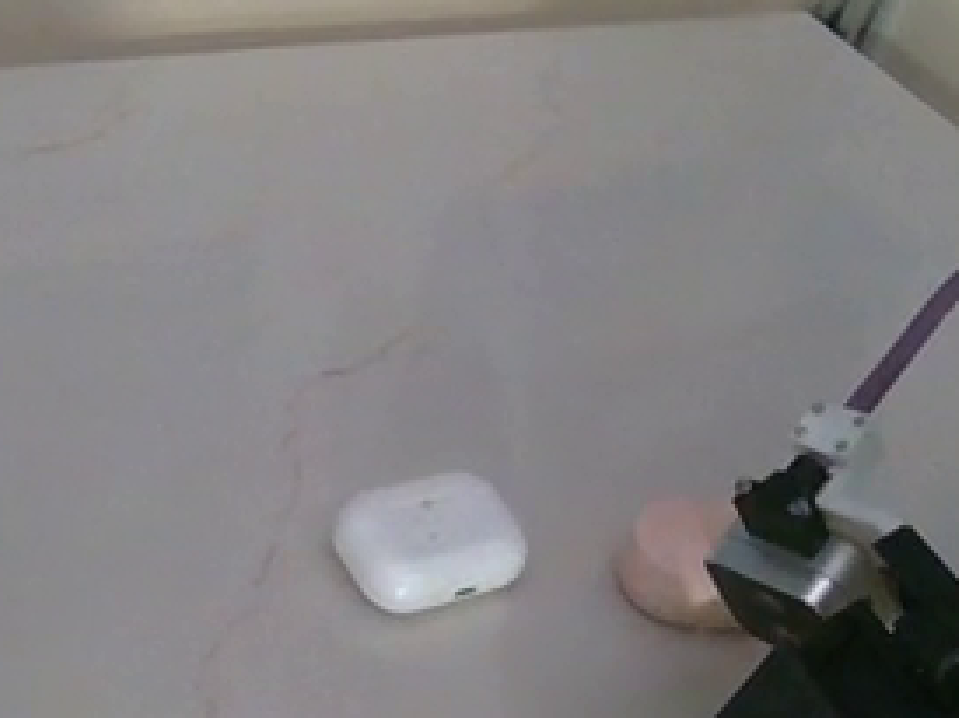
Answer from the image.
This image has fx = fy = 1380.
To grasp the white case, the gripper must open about 58 millimeters.
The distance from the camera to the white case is 428 millimeters.
